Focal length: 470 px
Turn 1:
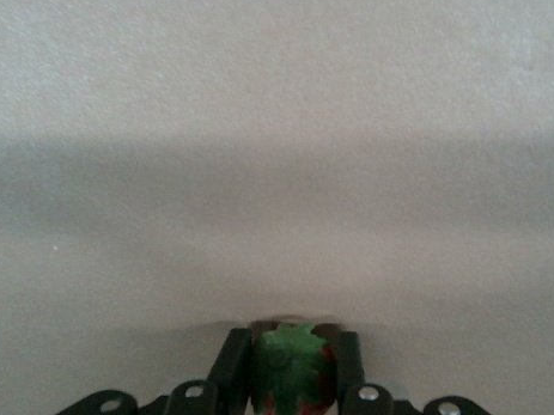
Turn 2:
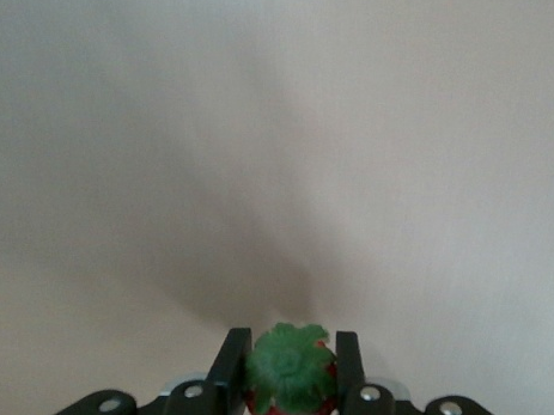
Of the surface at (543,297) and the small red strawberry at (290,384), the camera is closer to the small red strawberry at (290,384).
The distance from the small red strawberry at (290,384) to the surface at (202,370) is 2.7 inches.
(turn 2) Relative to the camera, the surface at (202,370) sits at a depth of 7.3 inches.
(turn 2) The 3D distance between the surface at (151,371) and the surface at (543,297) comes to 6.1 inches.
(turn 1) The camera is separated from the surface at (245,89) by 5.7 inches.
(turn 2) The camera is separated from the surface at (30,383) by 7.6 inches.
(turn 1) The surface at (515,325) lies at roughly 6.0 inches from the camera.
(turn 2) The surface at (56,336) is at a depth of 7.4 inches.
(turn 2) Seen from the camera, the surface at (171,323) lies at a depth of 7.2 inches.
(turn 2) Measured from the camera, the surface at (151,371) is 7.4 inches away.
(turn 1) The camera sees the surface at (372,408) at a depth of 4.4 inches.
